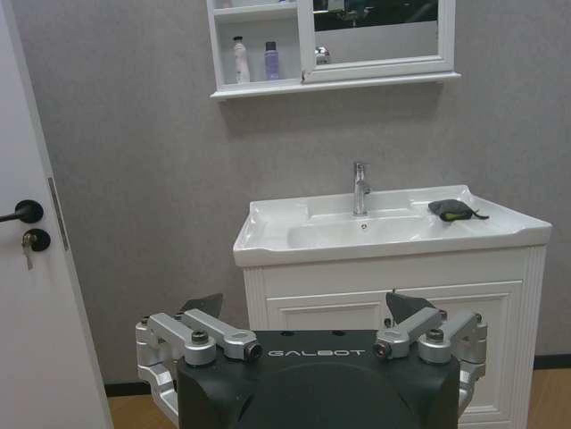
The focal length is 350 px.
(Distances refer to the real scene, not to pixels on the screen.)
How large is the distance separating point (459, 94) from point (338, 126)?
0.431 m

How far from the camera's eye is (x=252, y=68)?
1193mm

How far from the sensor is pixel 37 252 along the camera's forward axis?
77.1 centimetres

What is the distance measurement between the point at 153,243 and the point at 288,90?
765 millimetres

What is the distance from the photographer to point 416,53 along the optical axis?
43.69 inches

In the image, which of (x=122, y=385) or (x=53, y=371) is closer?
(x=53, y=371)

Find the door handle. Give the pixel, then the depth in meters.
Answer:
(20, 214), 0.729 meters

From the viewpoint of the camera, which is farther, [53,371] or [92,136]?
[92,136]

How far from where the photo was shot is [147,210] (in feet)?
4.347

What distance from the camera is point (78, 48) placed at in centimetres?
119.0

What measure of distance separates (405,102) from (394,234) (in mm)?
463

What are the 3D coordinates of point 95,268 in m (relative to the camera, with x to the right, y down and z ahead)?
(-0.764, 0.196, 1.386)

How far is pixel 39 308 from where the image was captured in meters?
0.809

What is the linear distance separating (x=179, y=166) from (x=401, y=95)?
2.712ft

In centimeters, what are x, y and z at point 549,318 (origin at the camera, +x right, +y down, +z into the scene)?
(107.4, 40.8, 143.0)

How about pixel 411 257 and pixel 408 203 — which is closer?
pixel 411 257

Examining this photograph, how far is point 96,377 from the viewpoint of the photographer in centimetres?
87.6

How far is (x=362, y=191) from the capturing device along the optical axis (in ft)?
3.989
